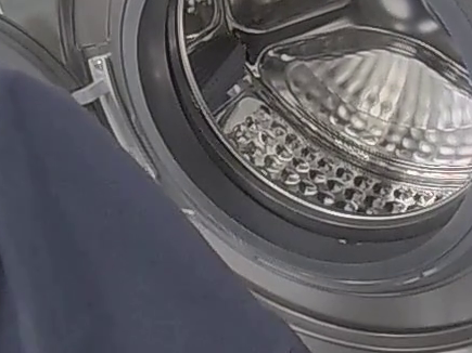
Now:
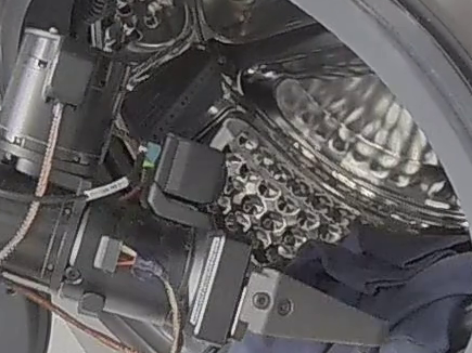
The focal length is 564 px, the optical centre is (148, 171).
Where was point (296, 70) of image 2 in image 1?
[304, 54]
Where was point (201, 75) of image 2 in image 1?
[231, 56]
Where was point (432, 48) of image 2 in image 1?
out of view
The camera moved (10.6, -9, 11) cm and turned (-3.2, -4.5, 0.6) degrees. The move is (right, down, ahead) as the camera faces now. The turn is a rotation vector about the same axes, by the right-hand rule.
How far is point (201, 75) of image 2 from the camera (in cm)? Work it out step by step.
In image 1: (231, 56)
Lens distortion: small
Without the rotation = (231, 56) rotated by (3.2, 4.5, -0.6) degrees = (277, 20)
Disparity in x = 277 - 201 = 76 px
Pixels from centre = 277 - 148 = 129 px
Depth = (focal length * move right - pixels from centre * move ahead) / disparity = (564 * 10.6 - 129 * 11) / 76 = (5978.4 - 1419) / 76 = 4559.4 / 76 = 60.0 cm
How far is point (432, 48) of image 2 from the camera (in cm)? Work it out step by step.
In image 1: out of view, so can't triangulate
Estimated depth ≈ 15.0 cm
